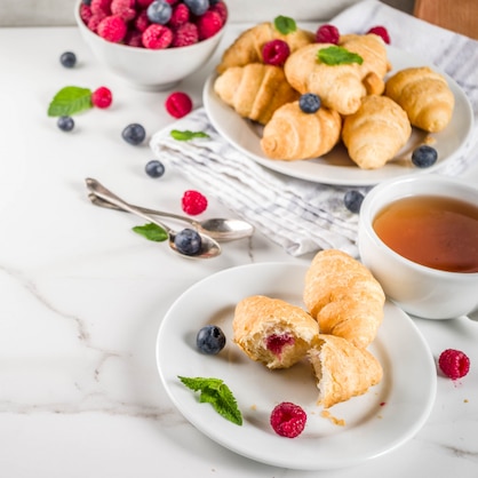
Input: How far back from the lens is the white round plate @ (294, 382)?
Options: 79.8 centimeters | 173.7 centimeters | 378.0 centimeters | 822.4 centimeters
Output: 79.8 centimeters
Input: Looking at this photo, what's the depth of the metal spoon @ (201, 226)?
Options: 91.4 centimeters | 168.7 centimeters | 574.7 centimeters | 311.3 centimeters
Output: 91.4 centimeters
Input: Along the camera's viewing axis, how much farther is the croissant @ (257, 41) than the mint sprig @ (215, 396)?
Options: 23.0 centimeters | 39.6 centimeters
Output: 23.0 centimeters
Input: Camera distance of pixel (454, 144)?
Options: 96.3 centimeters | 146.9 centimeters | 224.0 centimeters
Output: 96.3 centimeters
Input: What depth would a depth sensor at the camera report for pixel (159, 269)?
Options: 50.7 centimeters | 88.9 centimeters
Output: 88.9 centimeters
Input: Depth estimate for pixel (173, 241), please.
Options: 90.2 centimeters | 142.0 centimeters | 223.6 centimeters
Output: 90.2 centimeters
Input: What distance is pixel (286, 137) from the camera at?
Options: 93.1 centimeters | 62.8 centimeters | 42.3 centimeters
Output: 93.1 centimeters
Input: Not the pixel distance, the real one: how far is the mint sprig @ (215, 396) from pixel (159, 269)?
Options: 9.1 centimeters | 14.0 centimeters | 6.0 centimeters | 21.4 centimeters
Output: 14.0 centimeters
